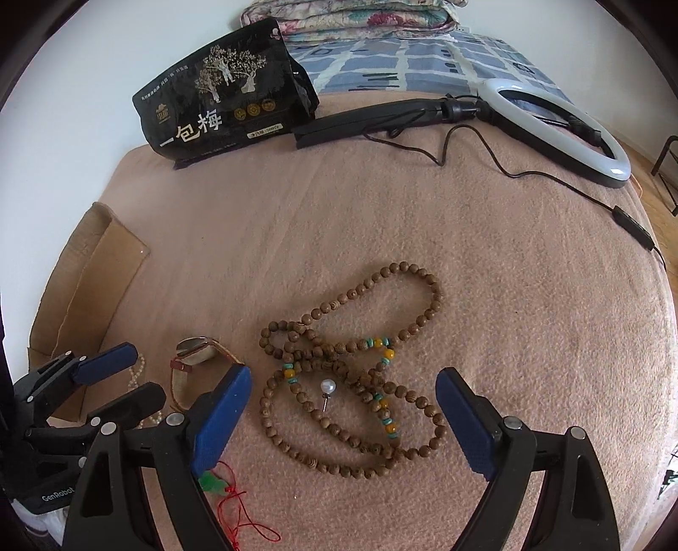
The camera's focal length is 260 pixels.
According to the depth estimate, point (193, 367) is 16.5 cm from the camera.
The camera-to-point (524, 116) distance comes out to 18.1 cm.
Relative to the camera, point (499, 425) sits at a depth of 6.7 cm.
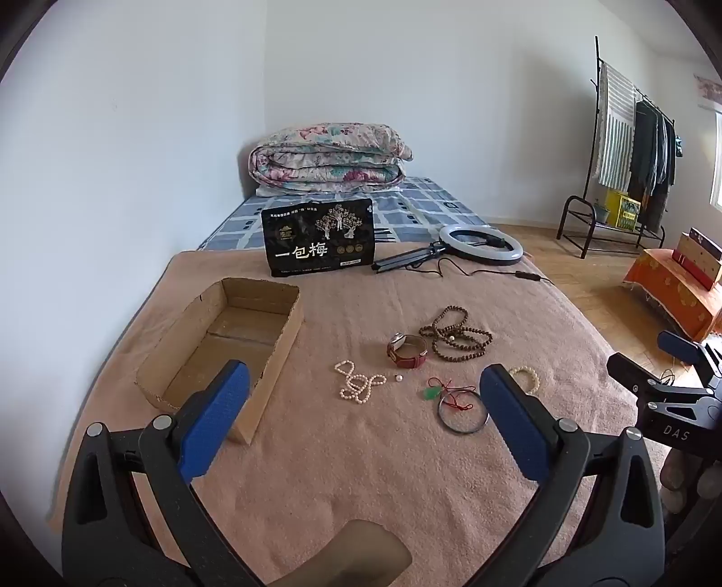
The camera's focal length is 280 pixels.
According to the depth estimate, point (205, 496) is 20.4 cm from the camera.
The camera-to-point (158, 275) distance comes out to 55.2 cm.
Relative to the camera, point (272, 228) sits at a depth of 54.4 cm.
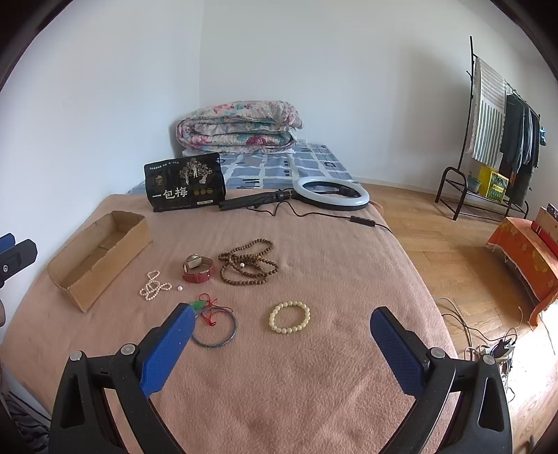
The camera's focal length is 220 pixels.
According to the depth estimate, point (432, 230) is 117.8 cm from the camera.
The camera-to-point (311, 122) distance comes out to 148.1 cm.
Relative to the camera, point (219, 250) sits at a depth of 43.2 cm.
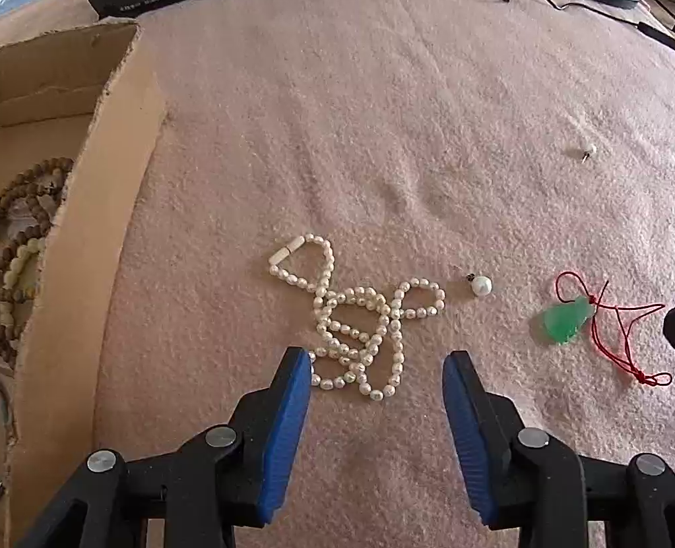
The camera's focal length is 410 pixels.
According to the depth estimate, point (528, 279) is 17.6 cm from the camera.
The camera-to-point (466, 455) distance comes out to 8.6 cm.
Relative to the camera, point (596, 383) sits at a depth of 15.4 cm.
